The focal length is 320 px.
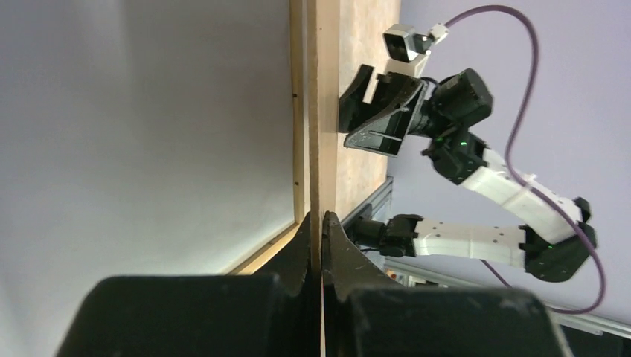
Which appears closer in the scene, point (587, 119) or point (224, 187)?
point (224, 187)

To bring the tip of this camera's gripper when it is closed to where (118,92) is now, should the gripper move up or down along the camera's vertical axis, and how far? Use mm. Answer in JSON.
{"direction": "up", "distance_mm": 83}

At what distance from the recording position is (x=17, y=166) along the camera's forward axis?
191 mm

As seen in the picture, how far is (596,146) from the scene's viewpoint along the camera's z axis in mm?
735

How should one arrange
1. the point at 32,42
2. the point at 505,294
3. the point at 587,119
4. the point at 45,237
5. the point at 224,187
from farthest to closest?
the point at 587,119, the point at 224,187, the point at 45,237, the point at 32,42, the point at 505,294

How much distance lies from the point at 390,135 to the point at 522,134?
22.84 inches

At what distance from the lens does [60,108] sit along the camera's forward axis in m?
0.205

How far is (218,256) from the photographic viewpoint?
36.2 centimetres

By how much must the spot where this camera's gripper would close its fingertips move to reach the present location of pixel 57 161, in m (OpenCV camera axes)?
(-0.173, -0.031, 0.059)

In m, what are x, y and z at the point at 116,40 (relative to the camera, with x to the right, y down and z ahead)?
(-0.147, -0.099, 0.228)

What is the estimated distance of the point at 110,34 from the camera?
0.224 metres

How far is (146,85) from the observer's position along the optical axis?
0.834 ft

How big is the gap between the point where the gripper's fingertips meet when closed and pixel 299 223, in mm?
355

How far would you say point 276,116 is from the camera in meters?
0.417

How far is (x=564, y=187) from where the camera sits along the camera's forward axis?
789 mm

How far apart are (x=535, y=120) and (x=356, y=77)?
1.880ft

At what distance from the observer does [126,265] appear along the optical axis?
0.264 m

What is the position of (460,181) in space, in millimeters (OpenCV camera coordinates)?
(221, 5, 505)

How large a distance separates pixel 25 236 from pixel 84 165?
0.181ft

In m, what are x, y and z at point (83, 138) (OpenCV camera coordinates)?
(-0.164, -0.028, 0.220)

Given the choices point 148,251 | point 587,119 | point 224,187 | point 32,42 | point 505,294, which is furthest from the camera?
point 587,119

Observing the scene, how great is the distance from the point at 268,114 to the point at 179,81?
13.6 centimetres

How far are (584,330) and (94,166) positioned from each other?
109.4cm

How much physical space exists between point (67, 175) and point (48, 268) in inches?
2.53

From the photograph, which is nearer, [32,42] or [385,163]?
[32,42]

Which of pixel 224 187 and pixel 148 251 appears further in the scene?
pixel 224 187

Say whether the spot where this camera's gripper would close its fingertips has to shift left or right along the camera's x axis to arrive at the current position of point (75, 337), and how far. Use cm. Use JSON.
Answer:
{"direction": "left", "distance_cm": 2.3}
